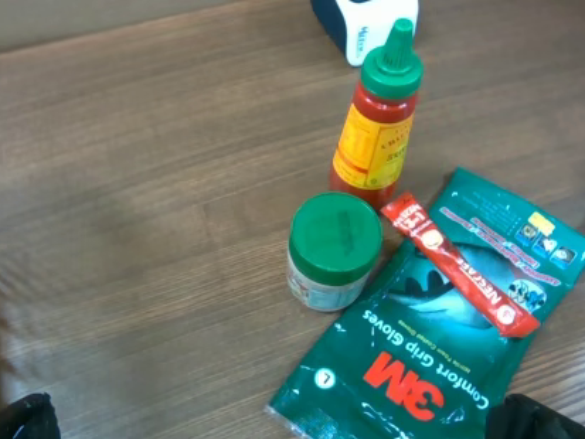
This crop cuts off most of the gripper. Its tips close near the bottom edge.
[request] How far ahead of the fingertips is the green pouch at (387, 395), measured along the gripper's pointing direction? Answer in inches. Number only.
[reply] 8
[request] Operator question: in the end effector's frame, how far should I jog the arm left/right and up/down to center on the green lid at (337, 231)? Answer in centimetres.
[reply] right by 4 / down by 6
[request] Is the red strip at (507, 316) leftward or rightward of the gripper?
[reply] right
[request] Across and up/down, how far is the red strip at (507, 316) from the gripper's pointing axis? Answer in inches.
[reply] right by 7 / down by 5
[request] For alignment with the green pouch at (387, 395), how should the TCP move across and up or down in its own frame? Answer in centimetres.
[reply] right by 8 / down by 17
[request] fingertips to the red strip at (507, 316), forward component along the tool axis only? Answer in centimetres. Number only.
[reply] 24
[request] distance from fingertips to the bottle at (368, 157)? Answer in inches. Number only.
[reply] 12
